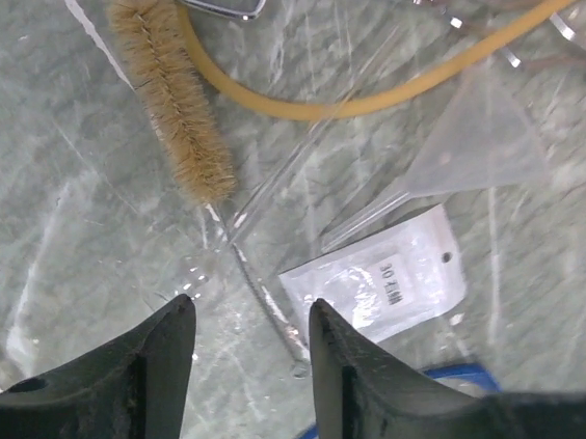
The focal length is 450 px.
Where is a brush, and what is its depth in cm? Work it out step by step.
Pixel: (143, 23)
Opposite edges: (146, 108), (201, 88)
Span in pixels = √((201 − 146)² + (108 − 88)²) = 59 px
Physical span ≈ 2.5 cm
Distance = focal length × physical span ÷ span in pixels = 450 × 2.5 ÷ 59 = 19.1 cm
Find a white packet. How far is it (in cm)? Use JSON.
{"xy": [389, 280], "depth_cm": 24.0}
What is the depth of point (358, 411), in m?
0.066
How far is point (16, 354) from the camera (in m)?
0.214
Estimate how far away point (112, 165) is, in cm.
20.2
